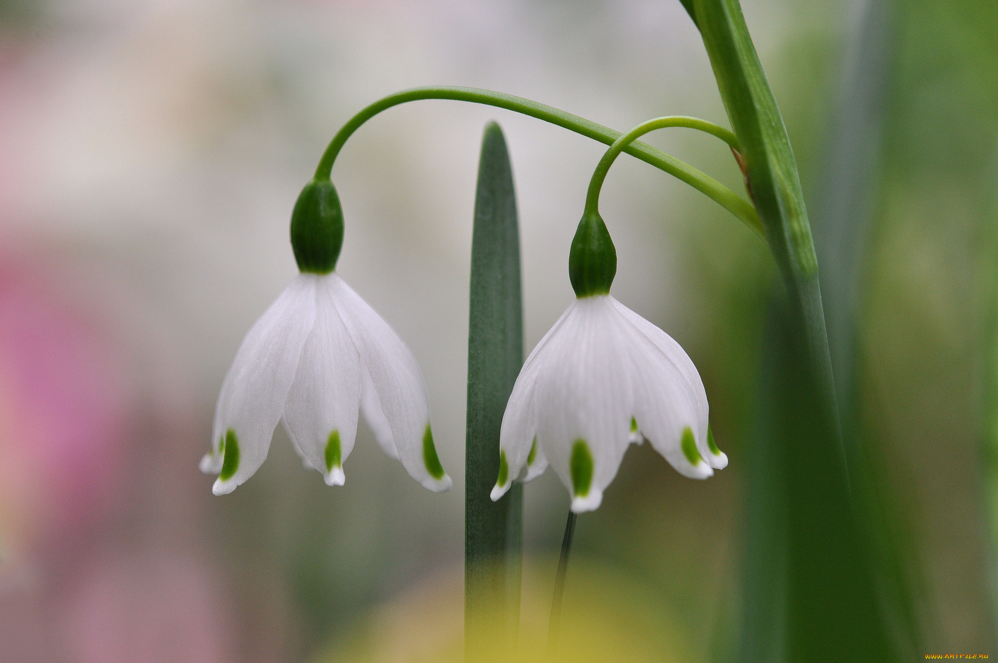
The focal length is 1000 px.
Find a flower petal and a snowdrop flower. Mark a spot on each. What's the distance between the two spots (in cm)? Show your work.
Flower petal: pixel (261, 383), depth ≈ 7.8 cm
Snowdrop flower: pixel (320, 369), depth ≈ 7.8 cm
Difference in the image plane ≈ 0.5 cm
Depth difference = 7.8 - 7.8 = 0.0 cm
Straight-line distance = sqrt(difference in the image plane^2 + depth difference^2) = sqrt(0.5^2 + 0.0^2) = 0.5 cm
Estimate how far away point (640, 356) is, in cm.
7.2
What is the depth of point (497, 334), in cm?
8.5
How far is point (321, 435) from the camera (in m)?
0.078
